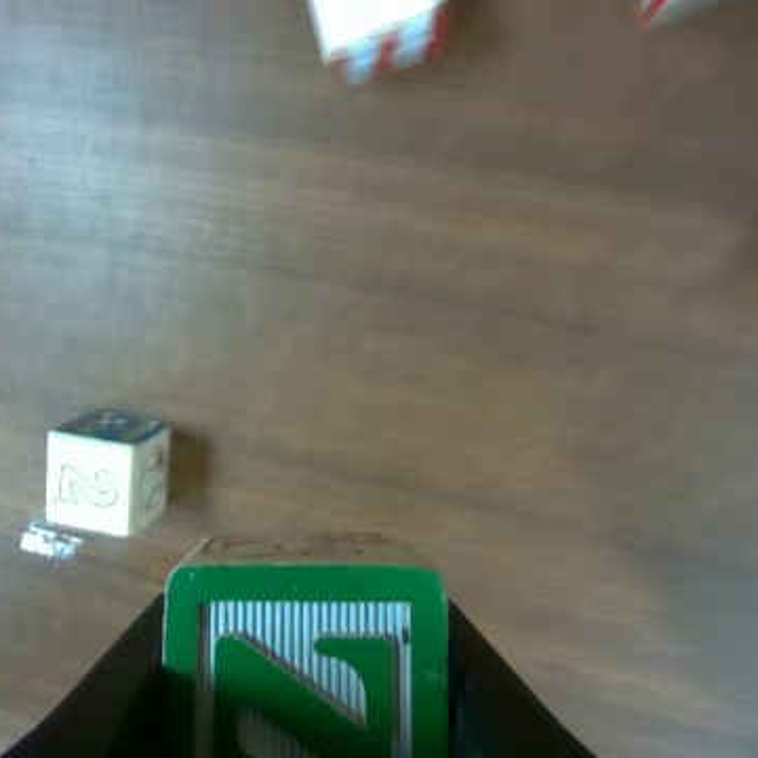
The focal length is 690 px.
Question: What's the plain whitish cube at pixel 110,445's width? Answer in a sentence.
Answer: Width-wise, the plain whitish cube at pixel 110,445 comes in at 1.5 inches.

Question: The plain whitish cube at pixel 110,445 — depth? Answer in a sentence.
Answer: The image puts the plain whitish cube at pixel 110,445 at a depth of 8.1 inches.

Question: Between the green-faced cube at pixel 306,617 and the stray cube at pixel 382,34, which is at greater depth? Answer in a sentence.
Answer: Comparing the green-faced cube at pixel 306,617 with the stray cube at pixel 382,34, the object at greater depth is the stray cube.

